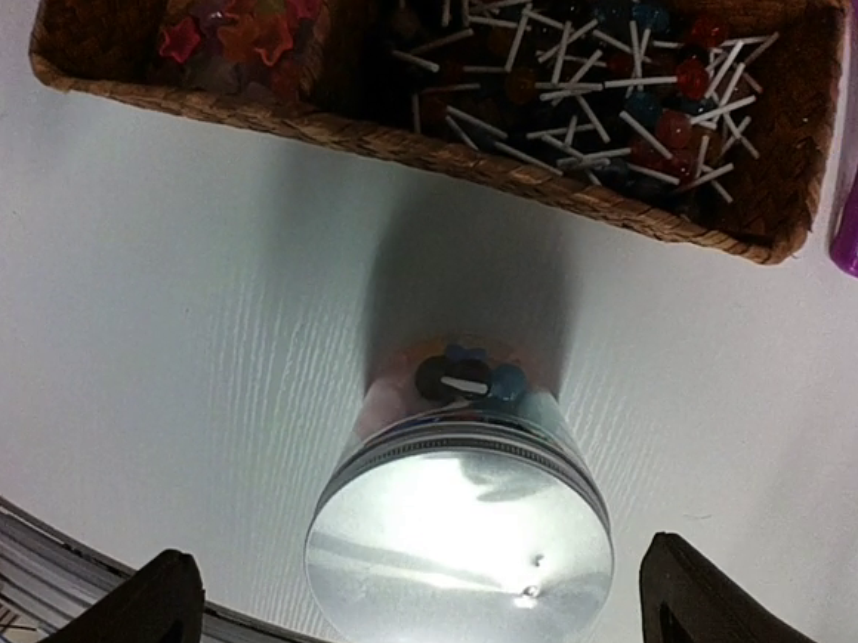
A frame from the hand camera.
Query: The wicker basket at x=394, y=136: offset from the fingertips, in the hand frame? In millimetres, please. No need to be exact. Digits only. Count right and down and forward as positive.
Result: [-3, -77, 70]
Query: Is the target, the silvery lid at x=460, y=560, left or right of where the fingers are?
Result: right
Query: Advance the TCP 9 mm along its approach direction: would it remain short of the silvery lid at x=460, y=560? Answer yes or no.
Result: Yes
